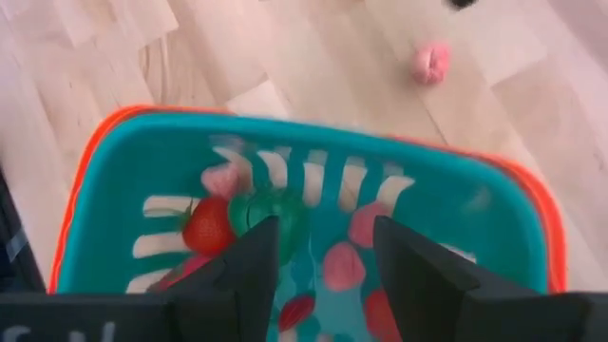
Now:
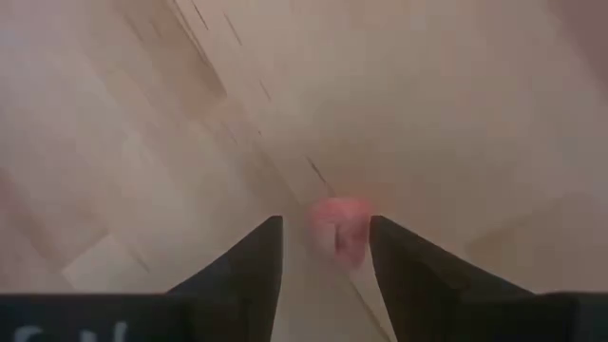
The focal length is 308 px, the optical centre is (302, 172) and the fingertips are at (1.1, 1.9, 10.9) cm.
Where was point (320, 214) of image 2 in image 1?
[422, 48]
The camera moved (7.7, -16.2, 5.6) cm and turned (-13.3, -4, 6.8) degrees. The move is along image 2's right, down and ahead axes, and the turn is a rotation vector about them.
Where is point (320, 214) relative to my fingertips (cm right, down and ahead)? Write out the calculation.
Same point in image 1: (422, 48)
Lens distortion: small
With the camera's turn undone = (422, 48) rotated by (13.3, 4, -6.8) degrees = (444, -70)
Disparity in y = -70 - 214 = -284 px
Pixels from centre = -70 - 172 = -242 px
Depth = (focal length * move down - pixels from centre * move ahead) / disparity = (308 * (-16.2) - (-242) * 5.6) / (-284) = (-4989.6 - (-1355.2)) / (-284) = -3634.4 / (-284) = 12.8 cm
Right of the camera = (x - centre x) * depth / focal length = (320 - 302) * 12.8 / 308 = 0.7 cm
Down from the camera = (y - centre y) * depth / focal length = (214 - 172) * 12.8 / 308 = 1.7 cm
From the fingertips = (right, down, depth) - fingertips = (0.7, 1.7, 12.8) - (1.1, 1.9, 10.9) = (-0.4, -0.2, 1.9) cm
Is that point where the fingertips would close? no
